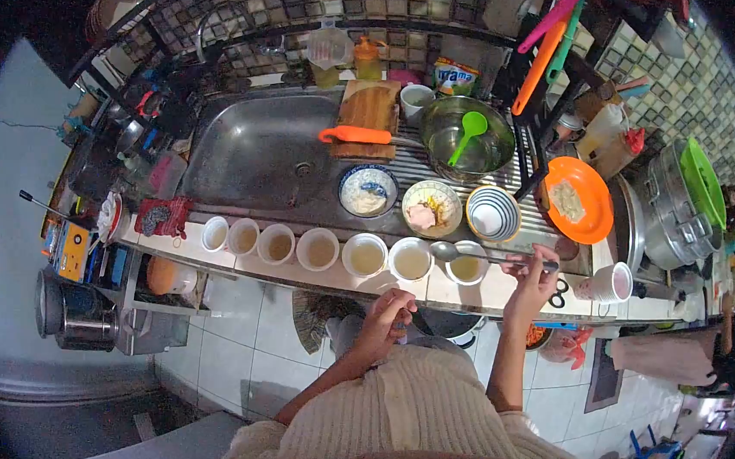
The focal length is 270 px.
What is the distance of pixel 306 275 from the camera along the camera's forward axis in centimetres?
50.4

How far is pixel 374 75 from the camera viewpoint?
618mm

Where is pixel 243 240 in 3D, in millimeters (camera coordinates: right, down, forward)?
(-228, 18, 449)

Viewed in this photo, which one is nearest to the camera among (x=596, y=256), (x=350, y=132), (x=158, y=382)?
(x=350, y=132)

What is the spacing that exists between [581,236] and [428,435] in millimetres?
545

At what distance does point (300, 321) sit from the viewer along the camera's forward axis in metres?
1.329

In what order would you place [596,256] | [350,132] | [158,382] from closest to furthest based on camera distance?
[350,132], [596,256], [158,382]

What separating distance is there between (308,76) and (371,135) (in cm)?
41.7

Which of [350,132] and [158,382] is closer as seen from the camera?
[350,132]

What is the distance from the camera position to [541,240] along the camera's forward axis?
1.596 feet

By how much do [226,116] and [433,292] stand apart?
81.4cm

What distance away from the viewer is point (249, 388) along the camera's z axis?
120.8 cm

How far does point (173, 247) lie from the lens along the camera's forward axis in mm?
549

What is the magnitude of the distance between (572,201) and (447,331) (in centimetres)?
76.5

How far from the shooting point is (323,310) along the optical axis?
1302mm

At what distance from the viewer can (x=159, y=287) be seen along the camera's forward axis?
106.6cm

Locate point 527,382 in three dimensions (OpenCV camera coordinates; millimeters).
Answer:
(912, 849, 1118)

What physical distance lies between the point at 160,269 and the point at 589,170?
71.20 inches

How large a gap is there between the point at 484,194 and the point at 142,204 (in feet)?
2.918

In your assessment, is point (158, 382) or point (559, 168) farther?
point (158, 382)

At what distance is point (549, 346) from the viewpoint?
108.6 centimetres

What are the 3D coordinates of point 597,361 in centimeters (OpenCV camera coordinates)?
(146.4, 80.2, 104.4)
